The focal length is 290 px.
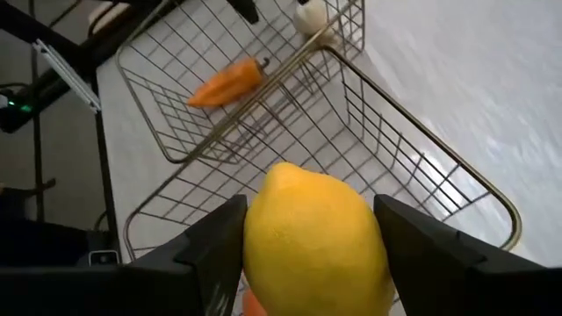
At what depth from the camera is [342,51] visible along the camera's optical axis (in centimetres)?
39.5

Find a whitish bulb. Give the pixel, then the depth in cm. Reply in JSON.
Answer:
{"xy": [311, 16], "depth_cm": 39.5}

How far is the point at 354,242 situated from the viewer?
0.274 ft

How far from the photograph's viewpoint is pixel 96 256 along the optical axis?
1.402 ft

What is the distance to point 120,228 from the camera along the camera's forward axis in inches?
18.20

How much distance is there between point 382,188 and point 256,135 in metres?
0.184

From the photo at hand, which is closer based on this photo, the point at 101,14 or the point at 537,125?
the point at 537,125

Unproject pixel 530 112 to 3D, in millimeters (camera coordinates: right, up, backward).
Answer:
(252, 50, -292)

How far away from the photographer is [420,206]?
0.308 metres

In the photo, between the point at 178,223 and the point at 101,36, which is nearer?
the point at 178,223

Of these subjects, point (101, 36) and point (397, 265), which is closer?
point (397, 265)

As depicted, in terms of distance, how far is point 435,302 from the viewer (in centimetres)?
7.1

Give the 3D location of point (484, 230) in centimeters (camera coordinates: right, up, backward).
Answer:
(19.6, -6.8, -28.1)

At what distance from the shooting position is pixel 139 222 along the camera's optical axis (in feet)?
1.482

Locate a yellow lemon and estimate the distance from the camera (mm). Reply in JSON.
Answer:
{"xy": [313, 241], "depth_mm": 82}

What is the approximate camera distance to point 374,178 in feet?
1.093

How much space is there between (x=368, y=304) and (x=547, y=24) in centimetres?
39.1

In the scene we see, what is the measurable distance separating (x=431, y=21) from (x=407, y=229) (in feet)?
1.207

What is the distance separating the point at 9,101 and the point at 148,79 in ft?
1.134
